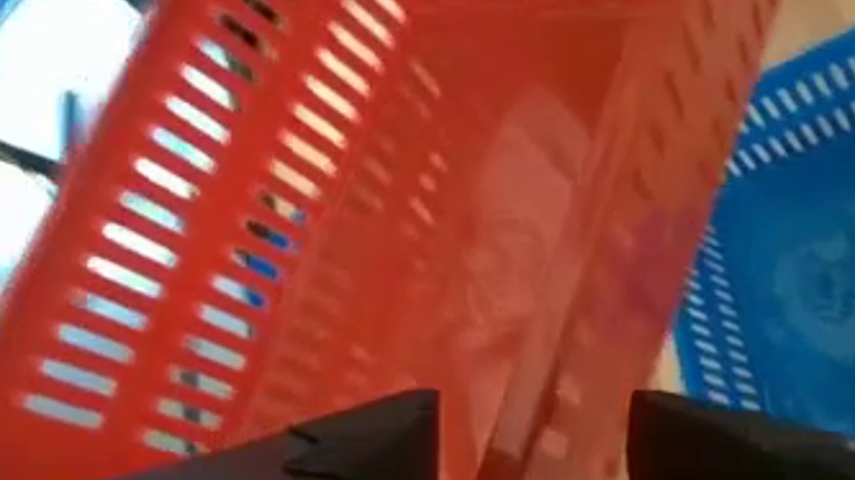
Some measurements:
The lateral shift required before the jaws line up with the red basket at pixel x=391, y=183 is 30 millimeters to the left.
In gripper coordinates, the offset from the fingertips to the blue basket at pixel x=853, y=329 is 154 millimeters to the right, 82 millimeters down and 226 millimeters forward.
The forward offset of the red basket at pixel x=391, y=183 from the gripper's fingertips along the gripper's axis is 127 millimeters.
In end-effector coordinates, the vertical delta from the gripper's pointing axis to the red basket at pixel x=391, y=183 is 4 millimeters up.
